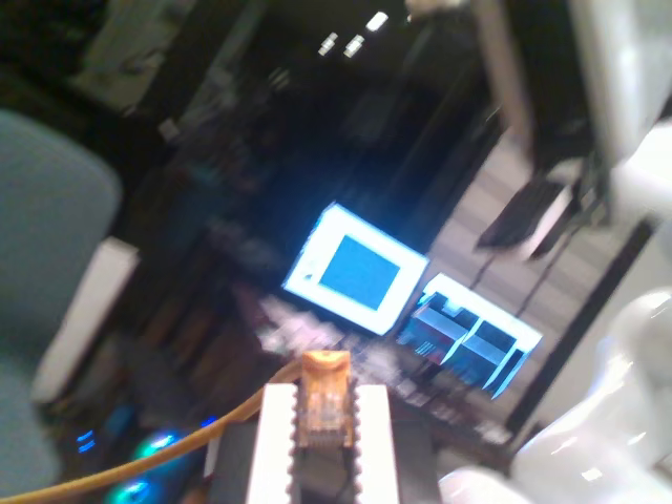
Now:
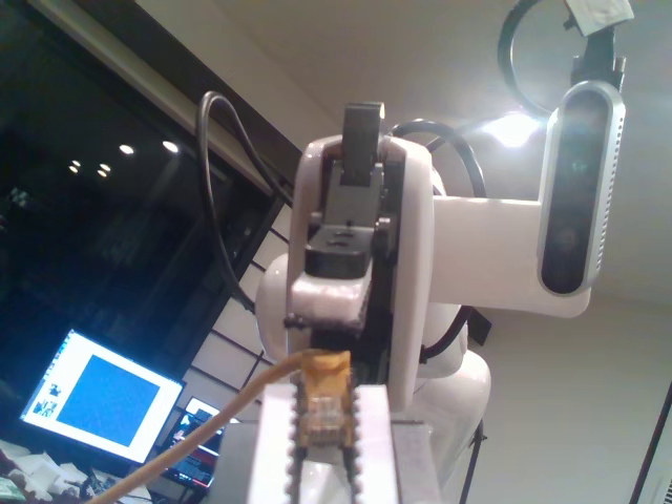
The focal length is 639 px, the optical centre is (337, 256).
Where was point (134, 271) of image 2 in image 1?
[383, 148]
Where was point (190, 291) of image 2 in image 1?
[436, 167]
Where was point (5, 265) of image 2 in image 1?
[272, 143]
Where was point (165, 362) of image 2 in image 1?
[413, 235]
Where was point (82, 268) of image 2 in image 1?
[336, 145]
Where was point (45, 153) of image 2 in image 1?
[302, 33]
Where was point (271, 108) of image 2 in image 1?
out of view
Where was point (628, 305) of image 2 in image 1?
out of view
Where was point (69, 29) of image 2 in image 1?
out of view
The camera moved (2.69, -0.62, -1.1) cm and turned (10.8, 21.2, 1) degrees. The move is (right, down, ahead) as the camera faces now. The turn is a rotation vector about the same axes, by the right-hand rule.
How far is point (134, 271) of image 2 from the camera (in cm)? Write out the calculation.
Same point in image 1: (383, 148)
Lens distortion: small
With the camera's turn undone = (383, 148) rotated by (-10.8, -21.2, -1) degrees = (140, 270)
Disparity in x = 140 - 134 = 6 px, too small to triangulate
Depth ~ 302.8 cm
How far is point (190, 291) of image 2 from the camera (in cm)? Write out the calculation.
Same point in image 1: (436, 167)
Lens distortion: small
With the camera's turn undone = (436, 167) rotated by (-10.8, -21.2, -1) degrees = (196, 289)
Disparity in x = 196 - 190 = 6 px, too small to triangulate
Depth ~ 321.4 cm
